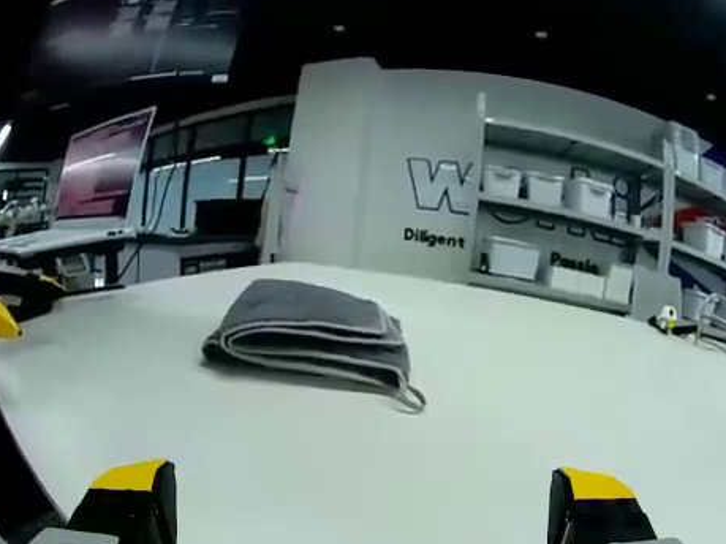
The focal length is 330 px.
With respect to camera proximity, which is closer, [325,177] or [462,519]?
[462,519]

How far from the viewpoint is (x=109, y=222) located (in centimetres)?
50.6

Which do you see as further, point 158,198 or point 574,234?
point 158,198

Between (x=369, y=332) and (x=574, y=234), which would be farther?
(x=574, y=234)

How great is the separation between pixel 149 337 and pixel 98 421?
0.20 meters

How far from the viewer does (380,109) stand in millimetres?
2849

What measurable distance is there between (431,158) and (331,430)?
2.86 m

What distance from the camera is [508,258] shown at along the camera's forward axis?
2.29m

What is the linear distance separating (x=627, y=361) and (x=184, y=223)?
483.4 centimetres

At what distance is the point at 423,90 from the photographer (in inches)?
108.57

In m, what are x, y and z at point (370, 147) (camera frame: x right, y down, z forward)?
(0.075, -1.130, 2.893)

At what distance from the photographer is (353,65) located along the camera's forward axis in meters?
2.79

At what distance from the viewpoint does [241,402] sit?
0.24 metres

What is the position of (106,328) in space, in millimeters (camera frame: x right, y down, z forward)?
(-352, 64, 357)

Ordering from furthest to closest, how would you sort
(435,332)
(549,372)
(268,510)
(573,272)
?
(573,272), (435,332), (549,372), (268,510)

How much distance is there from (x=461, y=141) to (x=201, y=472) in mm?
3009

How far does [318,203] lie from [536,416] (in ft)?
9.26

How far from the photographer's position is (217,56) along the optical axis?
0.51m

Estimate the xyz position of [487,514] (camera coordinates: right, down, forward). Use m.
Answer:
(0.072, 0.133, 0.141)

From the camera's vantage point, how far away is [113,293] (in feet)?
1.80

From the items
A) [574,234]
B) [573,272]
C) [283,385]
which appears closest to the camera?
[283,385]

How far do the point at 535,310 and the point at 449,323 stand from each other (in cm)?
42.0

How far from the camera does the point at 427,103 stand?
275.7 centimetres
